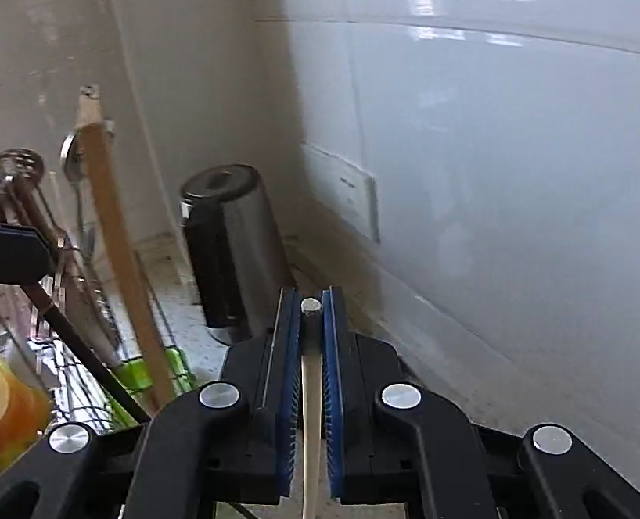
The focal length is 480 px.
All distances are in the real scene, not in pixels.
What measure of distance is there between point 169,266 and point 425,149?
0.622m

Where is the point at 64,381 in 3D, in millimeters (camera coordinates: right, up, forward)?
(-395, -205, 666)

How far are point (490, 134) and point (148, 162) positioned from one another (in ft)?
2.242

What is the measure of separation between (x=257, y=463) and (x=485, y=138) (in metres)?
0.351

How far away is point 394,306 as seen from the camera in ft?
2.048

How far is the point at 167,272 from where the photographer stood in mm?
893

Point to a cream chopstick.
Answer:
[312, 439]

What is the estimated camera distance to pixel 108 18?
2.301ft

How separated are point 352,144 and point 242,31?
0.276m

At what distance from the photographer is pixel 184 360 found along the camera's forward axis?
2.203ft

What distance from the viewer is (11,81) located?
671 mm

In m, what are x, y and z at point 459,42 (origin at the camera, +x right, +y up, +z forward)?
(0.112, 0.169, 0.343)

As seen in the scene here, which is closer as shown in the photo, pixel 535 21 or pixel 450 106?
pixel 535 21

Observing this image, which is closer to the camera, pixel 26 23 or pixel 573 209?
pixel 573 209

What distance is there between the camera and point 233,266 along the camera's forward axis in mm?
638

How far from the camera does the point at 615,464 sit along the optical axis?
0.357 metres

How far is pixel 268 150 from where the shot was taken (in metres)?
0.770

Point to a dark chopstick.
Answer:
(89,353)

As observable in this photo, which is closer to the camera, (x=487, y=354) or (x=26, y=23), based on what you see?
(x=487, y=354)
